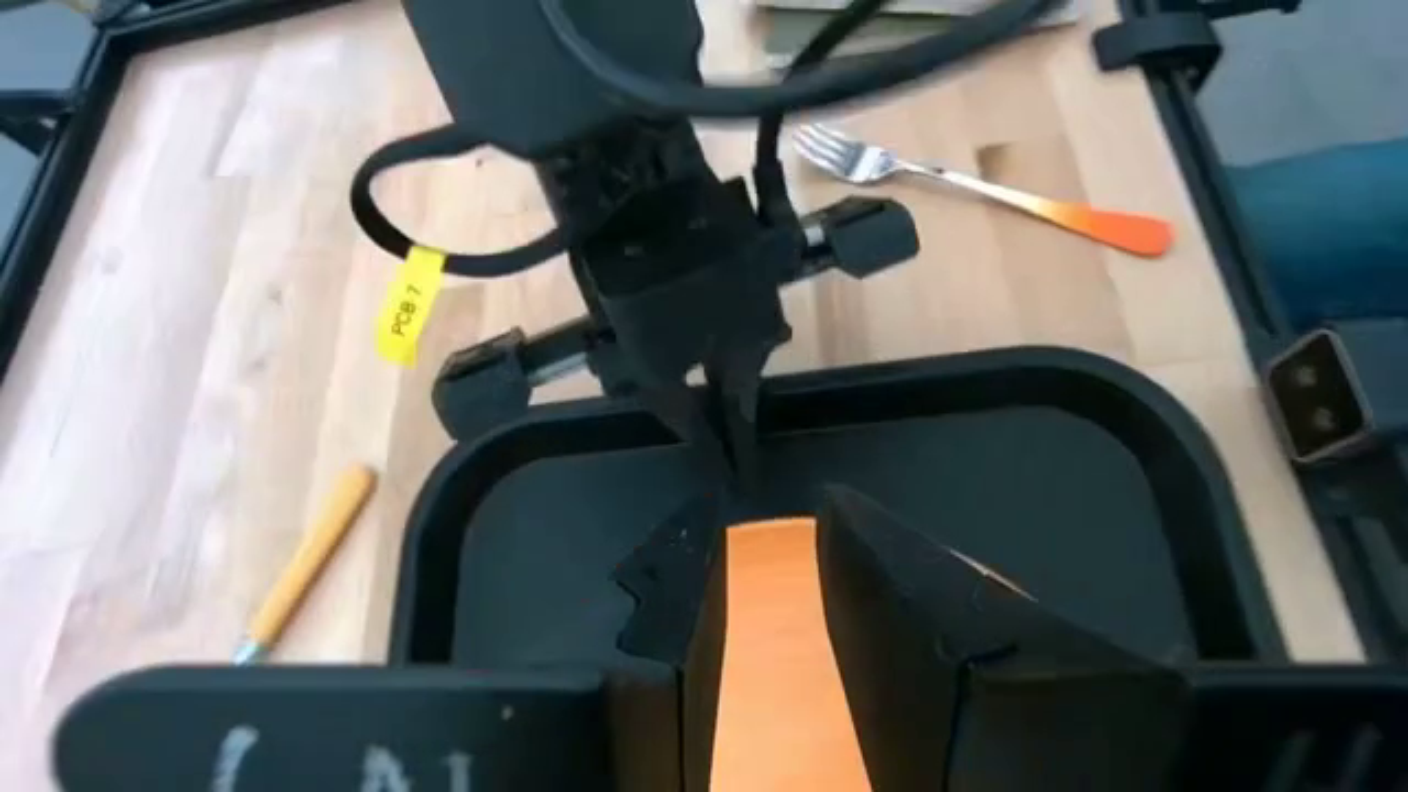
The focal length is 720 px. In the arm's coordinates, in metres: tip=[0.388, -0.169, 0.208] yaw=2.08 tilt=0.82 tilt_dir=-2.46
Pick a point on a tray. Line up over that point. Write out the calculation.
Tray: pixel (1019, 447)
Spot straight below the gripper: (826, 667)
Gap right in the picture ≈ 0.091 m
Gap up in the picture ≈ 0.089 m
Picture right, in the arm's axes = (cos(yaw), sin(yaw)) = (cos(2.08), sin(2.08)) = (-0.487, 0.873)
Picture up, in the arm's axes = (-sin(yaw), cos(yaw)) = (-0.873, -0.487)
Move = gap right × picture right + gap up × picture up = 0.091 × (-0.487, 0.873) + 0.089 × (-0.873, -0.487) = (-0.122, 0.036) m
Goal = tip + move = (0.388, -0.169) + (-0.122, 0.036) = (0.266, -0.133) m
Length of the move = √((-0.122)² + 0.036²) = 0.127 m
Lined up to begin with (within 0.02 m)? 0.127 ≥ 0.02, so no
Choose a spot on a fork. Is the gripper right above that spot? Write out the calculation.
Fork: pixel (863, 163)
Spot straight below the gripper: (826, 667)
Gap right in the picture ≈ 0.039 m
Gap up in the picture ≈ 0.257 m
Picture right, in the arm's axes = (cos(yaw), sin(yaw)) = (cos(2.08), sin(2.08)) = (-0.487, 0.873)
Picture up, in the arm's axes = (-sin(yaw), cos(yaw)) = (-0.873, -0.487)
Move = gap right × picture right + gap up × picture up = 0.039 × (-0.487, 0.873) + 0.257 × (-0.873, -0.487) = (-0.243, -0.091) m
Goal = tip + move = (0.388, -0.169) + (-0.243, -0.091) = (0.145, -0.260) m
Length of the move = √((-0.243)² + (-0.091)²) = 0.259 m
Lined up (within 0.02 m)? 0.259 ≥ 0.02, so no
